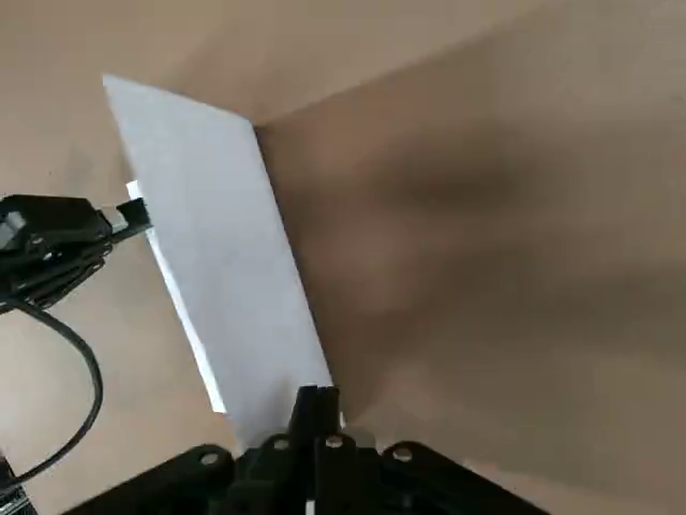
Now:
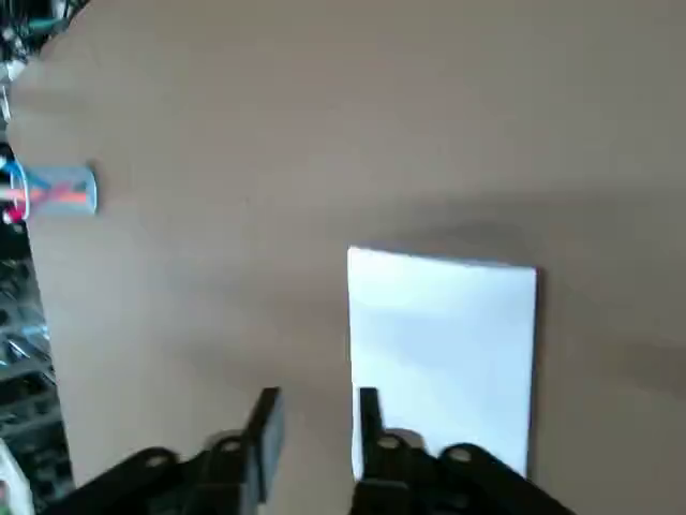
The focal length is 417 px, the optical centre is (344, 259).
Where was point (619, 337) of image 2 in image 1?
[345, 167]
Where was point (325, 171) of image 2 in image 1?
[92, 120]
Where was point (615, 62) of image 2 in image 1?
out of view
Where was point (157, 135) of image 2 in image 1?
out of view
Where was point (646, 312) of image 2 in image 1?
[353, 130]
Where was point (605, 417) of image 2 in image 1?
[368, 256]
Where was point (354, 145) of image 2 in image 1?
[100, 82]
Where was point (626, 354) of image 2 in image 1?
[357, 182]
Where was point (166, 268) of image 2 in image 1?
hidden
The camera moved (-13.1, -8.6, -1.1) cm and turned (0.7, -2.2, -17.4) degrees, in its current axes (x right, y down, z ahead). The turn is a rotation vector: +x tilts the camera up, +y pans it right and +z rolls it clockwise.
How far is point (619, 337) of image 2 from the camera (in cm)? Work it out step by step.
Match in image 1: (345, 167)
Lens distortion: small
Corrected for the turn = (345, 167) rotated by (-0.7, 2.2, 17.4) degrees = (387, 179)
Shift in x = 387 - 619 = -232 px
Pixels from centre = 387 - 344 = 43 px
Depth = (focal length * move right - pixels from centre * move ahead) / shift = (417 * (-13.1) - 43 * (-1.1)) / (-232) = (-5462.7 - (-47.3)) / (-232) = -5415.4 / (-232) = 23.3 cm
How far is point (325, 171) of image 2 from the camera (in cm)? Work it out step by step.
Match in image 1: (92, 120)
Lens distortion: small
Corrected for the turn = (92, 120) rotated by (-0.7, 2.2, 17.4) degrees = (165, 63)
Shift in x = 165 - 325 = -160 px
Pixels from centre = 165 - 344 = -179 px
Depth = (focal length * move right - pixels from centre * move ahead) / shift = (417 * (-13.1) - (-179) * (-1.1)) / (-160) = (-5462.7 - 196.9) / (-160) = -5659.6 / (-160) = 35.4 cm
